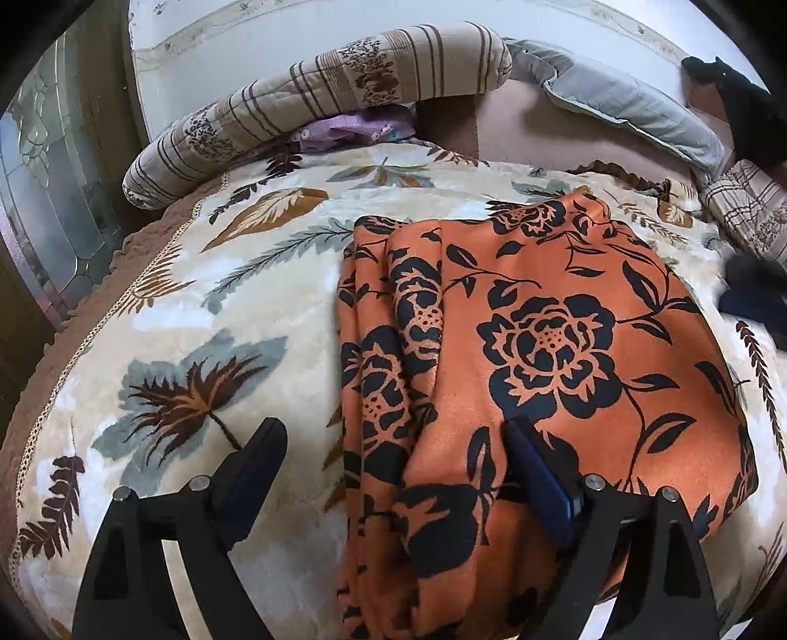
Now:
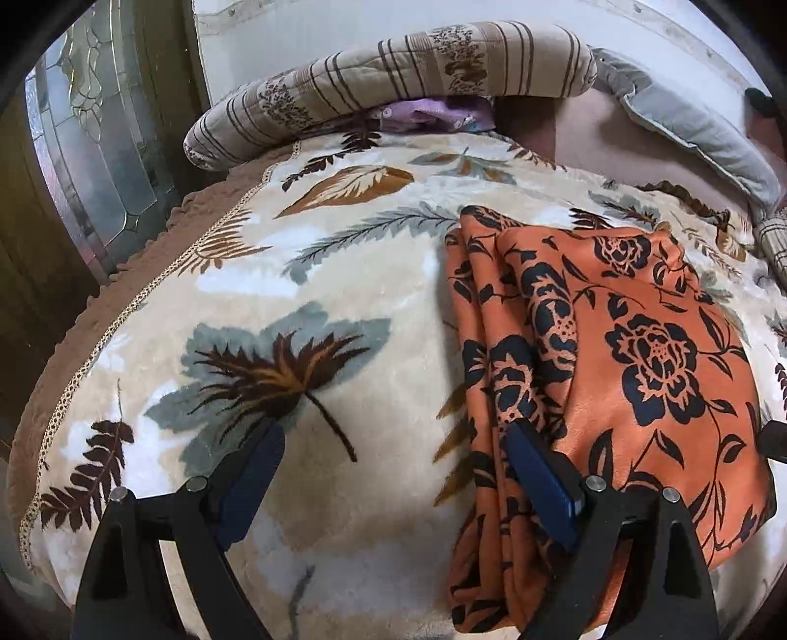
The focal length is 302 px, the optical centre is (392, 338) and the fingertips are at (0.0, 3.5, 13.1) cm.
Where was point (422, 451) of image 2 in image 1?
[312, 458]
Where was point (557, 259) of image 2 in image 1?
[436, 250]
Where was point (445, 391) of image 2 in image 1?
[335, 399]
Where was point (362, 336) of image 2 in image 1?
[260, 356]
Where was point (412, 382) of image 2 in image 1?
[304, 393]
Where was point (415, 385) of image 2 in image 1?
[307, 396]
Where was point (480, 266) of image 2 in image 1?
[361, 271]
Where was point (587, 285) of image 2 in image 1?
[470, 272]
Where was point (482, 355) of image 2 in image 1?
[357, 355]
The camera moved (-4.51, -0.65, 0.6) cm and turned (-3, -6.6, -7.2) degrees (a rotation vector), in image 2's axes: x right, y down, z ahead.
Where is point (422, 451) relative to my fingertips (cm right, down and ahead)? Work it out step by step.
Same point in image 1: (312, 458)
Lens distortion: too large to triangulate
Depth: about 13.7 cm
Right of the camera: about 1.4 cm
Down from the camera: about 5.4 cm
From the fingertips = (right, down, depth) - fingertips = (1.4, 5.4, 13.7) - (0.0, 3.5, 13.1) = (1.4, 1.9, 0.6) cm
Between the fingers? no
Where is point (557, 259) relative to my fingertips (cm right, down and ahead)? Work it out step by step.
Same point in image 1: (436, 250)
Lens distortion: too large to triangulate
Depth: about 15.7 cm
Right of the camera: about 9.9 cm
Down from the camera: about -4.7 cm
From the fingertips = (right, down, depth) - fingertips = (9.9, -4.7, 15.7) - (0.0, 3.5, 13.1) = (9.9, -8.2, 2.6) cm
Between the fingers? no
